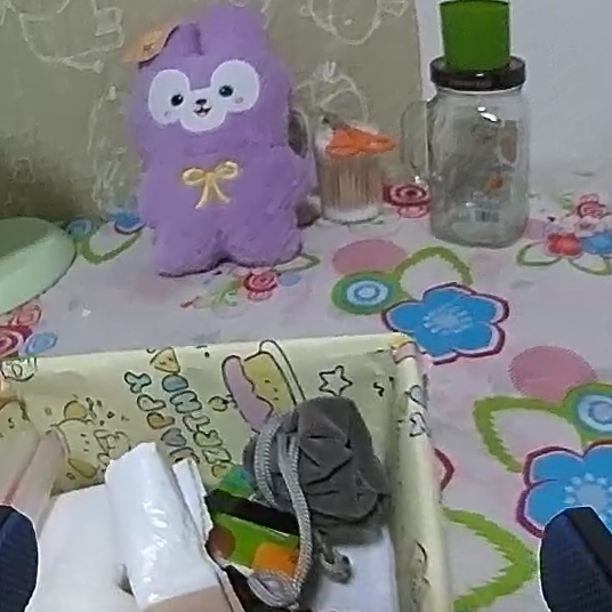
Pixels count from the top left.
Question: Not the length, the width: how wide is the purple plush toy (inches)?
Answer: I'd estimate 4.8in.

